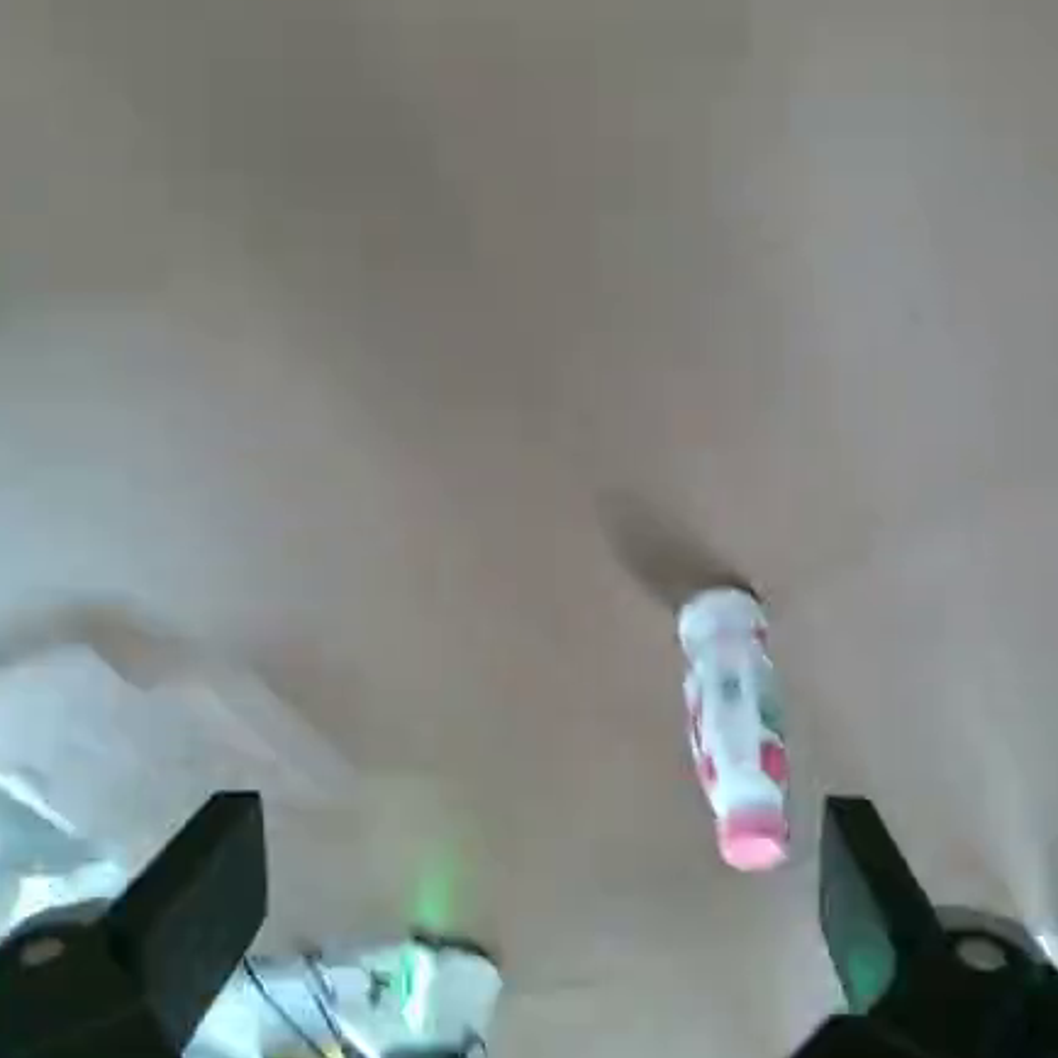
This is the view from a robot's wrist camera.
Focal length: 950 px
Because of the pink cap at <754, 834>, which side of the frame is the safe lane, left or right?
left
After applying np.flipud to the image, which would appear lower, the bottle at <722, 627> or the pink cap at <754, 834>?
the bottle
